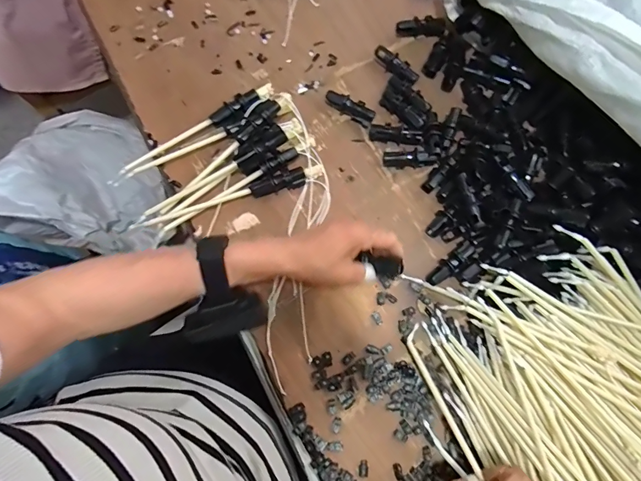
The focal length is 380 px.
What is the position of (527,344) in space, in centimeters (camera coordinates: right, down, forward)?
(21.4, 10.7, 36.9)

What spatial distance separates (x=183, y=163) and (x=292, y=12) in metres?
0.258

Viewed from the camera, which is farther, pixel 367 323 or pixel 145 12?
pixel 145 12

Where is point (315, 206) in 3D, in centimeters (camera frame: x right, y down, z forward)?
(-0.4, -4.1, 46.8)

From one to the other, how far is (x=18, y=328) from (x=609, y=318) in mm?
510

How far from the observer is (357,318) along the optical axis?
430mm

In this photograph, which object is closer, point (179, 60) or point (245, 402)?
point (245, 402)

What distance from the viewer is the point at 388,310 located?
1.415 ft

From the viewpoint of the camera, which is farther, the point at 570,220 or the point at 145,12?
the point at 145,12

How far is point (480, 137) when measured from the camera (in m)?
0.465

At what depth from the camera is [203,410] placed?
0.378m

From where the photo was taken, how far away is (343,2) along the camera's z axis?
539 millimetres

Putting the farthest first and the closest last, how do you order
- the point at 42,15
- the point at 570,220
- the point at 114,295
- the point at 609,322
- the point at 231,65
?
the point at 42,15, the point at 231,65, the point at 570,220, the point at 609,322, the point at 114,295

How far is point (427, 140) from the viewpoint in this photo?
0.456 m

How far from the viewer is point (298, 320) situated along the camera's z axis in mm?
432

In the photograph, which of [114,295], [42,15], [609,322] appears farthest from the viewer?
[42,15]

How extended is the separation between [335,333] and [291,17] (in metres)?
0.428

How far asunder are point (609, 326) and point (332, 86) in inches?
17.03

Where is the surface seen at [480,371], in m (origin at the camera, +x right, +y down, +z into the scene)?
(0.173, 0.142, 0.393)

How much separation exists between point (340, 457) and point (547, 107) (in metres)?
0.483

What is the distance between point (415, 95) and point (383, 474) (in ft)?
1.454

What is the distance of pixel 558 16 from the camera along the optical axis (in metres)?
0.364

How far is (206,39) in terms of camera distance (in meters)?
0.528
